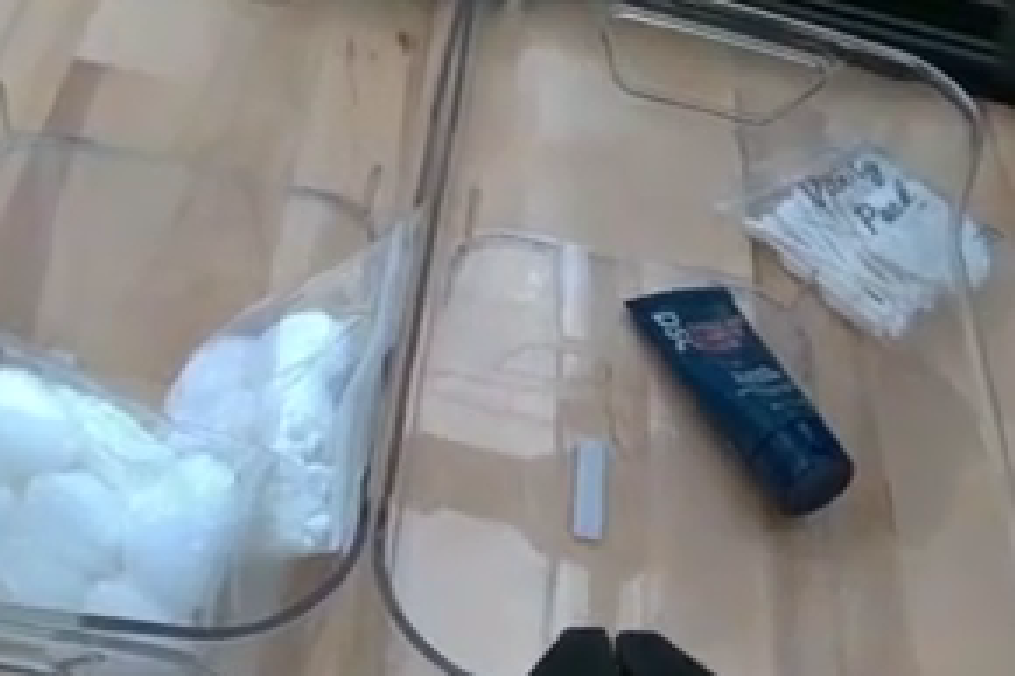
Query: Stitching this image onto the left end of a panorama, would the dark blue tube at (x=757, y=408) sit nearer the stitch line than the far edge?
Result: Yes.
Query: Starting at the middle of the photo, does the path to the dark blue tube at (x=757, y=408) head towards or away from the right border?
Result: Towards.
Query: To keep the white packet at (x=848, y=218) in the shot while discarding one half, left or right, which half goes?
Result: Left.
